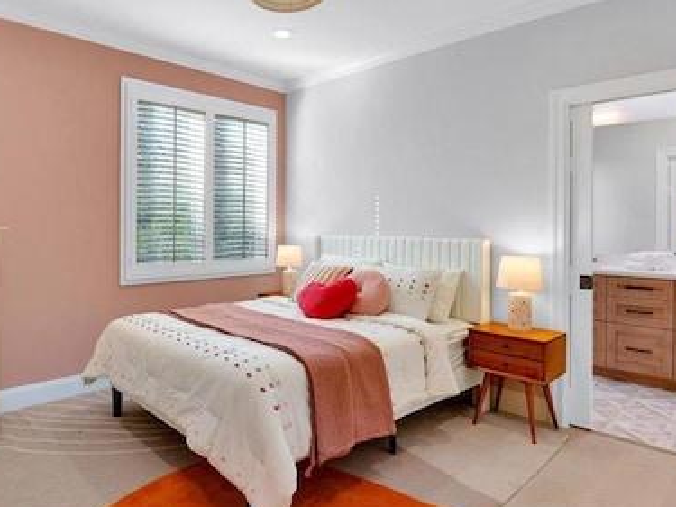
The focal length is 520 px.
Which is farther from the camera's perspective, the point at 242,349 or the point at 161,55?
the point at 161,55

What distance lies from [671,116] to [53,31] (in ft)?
17.5

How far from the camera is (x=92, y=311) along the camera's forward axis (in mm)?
3754

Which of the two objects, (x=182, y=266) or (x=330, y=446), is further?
(x=182, y=266)

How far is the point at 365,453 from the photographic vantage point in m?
3.09

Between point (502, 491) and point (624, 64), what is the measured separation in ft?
8.39

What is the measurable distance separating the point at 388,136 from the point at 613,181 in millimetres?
2523

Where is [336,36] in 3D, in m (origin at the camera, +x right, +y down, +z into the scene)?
(-0.03, -1.69, 3.98)

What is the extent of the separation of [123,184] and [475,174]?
2694mm

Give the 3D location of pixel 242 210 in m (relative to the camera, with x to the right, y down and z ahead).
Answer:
(-0.95, -0.42, 4.93)

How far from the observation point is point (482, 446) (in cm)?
329

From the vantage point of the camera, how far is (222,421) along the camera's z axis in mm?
2350

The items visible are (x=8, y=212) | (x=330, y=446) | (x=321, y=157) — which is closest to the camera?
(x=330, y=446)

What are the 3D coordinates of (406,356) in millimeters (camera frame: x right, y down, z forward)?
(371, 588, 3125)

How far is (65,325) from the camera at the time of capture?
359cm

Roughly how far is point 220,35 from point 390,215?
202 cm

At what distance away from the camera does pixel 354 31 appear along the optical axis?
3.88 m

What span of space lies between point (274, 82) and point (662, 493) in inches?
169

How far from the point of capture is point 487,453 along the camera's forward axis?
10.5ft

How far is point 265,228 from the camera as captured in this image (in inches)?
204

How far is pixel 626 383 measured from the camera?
483 cm

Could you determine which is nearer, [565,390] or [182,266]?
[565,390]

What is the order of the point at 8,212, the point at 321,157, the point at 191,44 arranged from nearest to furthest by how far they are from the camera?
the point at 8,212, the point at 191,44, the point at 321,157
